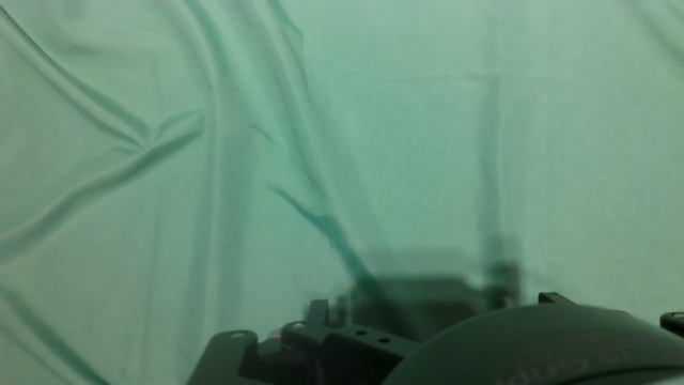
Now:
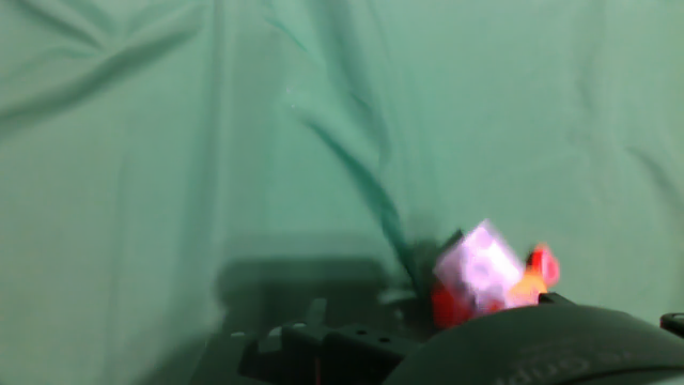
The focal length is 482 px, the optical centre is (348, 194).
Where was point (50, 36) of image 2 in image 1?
[110, 140]
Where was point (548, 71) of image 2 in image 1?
[455, 152]
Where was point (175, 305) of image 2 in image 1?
[183, 315]
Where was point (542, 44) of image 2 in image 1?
[449, 132]
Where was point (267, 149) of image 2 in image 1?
[245, 210]
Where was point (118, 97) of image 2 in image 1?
[150, 177]
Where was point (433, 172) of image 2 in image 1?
[364, 227]
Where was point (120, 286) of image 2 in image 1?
[148, 300]
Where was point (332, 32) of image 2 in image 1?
[291, 130]
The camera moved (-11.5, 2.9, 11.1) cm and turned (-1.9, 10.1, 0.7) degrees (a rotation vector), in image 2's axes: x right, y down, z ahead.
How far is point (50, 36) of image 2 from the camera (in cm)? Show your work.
Same point in image 1: (110, 140)
Lens distortion: small
With the camera's turn undone = (110, 140) rotated by (1.9, -10.1, -0.7) degrees = (-9, 120)
Shift in y = 120 − 36 = 84 px
Pixels from centre = 120 − 194 = -74 px
Depth = (focal length × move down − pixels from centre × move ahead) ÷ shift = (482 × 2.9 − (-74) × 11.1) ÷ 84 = (1397.8 − (-821.4)) ÷ 84 = 2219.2 ÷ 84 = 26.4 cm
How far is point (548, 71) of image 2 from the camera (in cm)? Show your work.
Same point in image 1: (455, 152)
Lens distortion: small
With the camera's turn undone = (455, 152) rotated by (1.9, -10.1, -0.7) degrees = (368, 136)
Shift in x = 368 − 548 = -180 px
Pixels from centre = 368 − 348 = 20 px
Depth = (focal length × move right − pixels from centre × move ahead) ÷ shift = (482 × (-11.5) − 20 × 11.1) ÷ (-180) = (-5543 − 222) ÷ (-180) = -5765 ÷ (-180) = 32.0 cm
